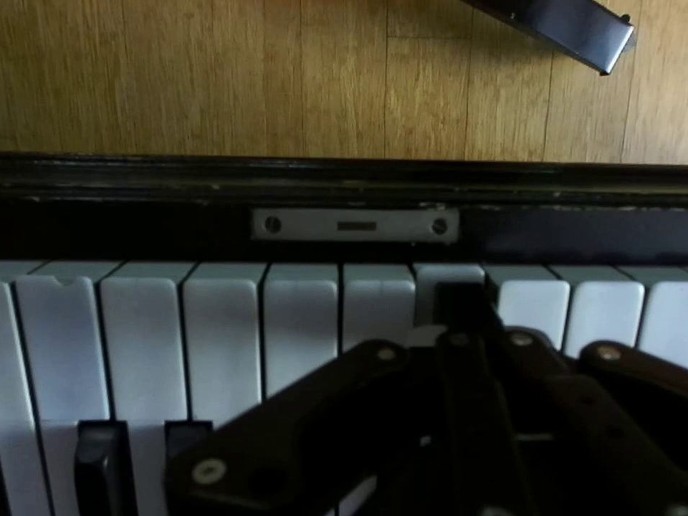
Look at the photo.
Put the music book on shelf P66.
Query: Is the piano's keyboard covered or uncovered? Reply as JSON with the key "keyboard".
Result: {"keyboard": "uncovered"}
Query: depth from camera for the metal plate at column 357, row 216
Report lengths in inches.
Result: ~6.8 inches
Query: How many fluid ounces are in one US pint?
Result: 16 fluid ounces
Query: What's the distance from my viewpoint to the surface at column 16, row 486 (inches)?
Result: ~6.8 inches
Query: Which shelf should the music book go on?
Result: Shelf P66
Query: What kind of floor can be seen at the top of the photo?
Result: It is a light brown wooden floor made of planks.
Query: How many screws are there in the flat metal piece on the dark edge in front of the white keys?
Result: There are two screws, one near each end.
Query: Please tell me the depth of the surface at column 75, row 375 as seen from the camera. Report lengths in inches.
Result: ~6.4 inches
